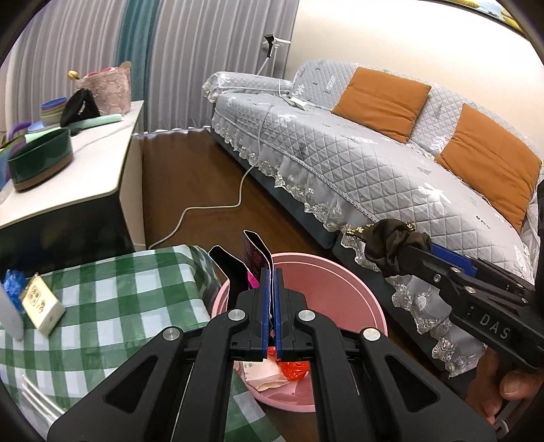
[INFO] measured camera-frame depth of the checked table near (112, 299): 0.179 metres
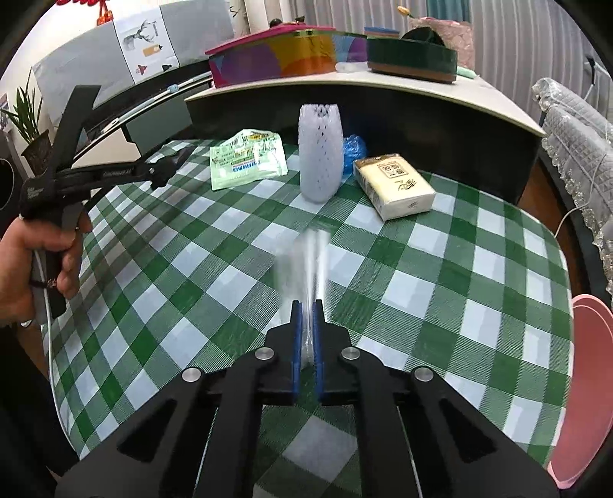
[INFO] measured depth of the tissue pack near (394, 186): 0.190 metres
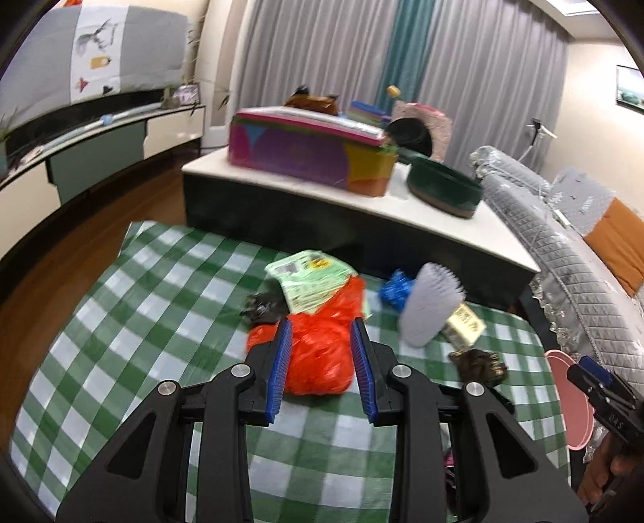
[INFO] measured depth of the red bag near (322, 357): 0.175 metres
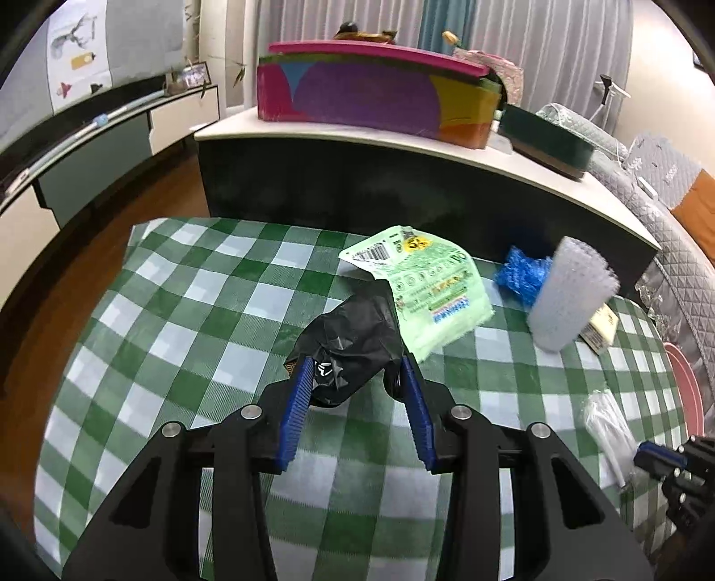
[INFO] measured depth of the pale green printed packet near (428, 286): 0.194 metres
